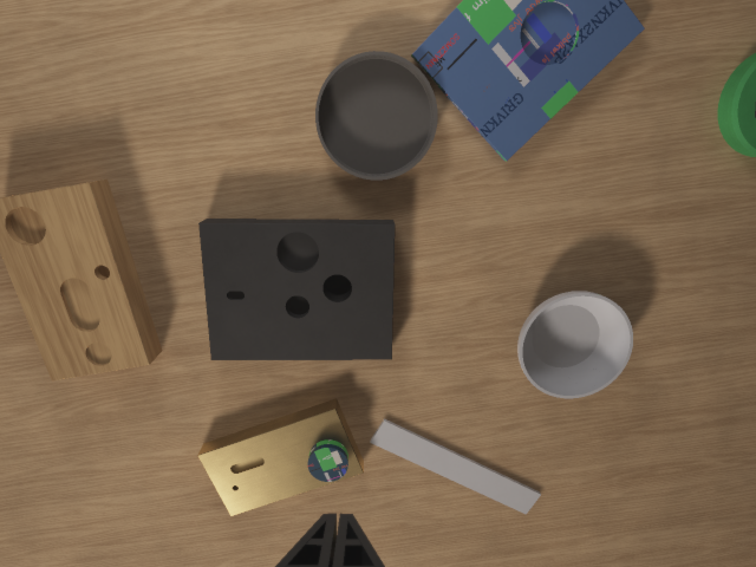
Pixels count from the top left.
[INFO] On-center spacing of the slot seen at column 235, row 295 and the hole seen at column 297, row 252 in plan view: 6.8 cm
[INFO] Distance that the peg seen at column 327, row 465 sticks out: 1.3 cm
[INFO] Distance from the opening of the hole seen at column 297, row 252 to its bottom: 0.7 cm
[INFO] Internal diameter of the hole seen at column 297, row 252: 3.6 cm
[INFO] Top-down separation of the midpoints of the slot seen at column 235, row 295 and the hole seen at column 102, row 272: 11.0 cm
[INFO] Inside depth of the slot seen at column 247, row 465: 0.4 cm
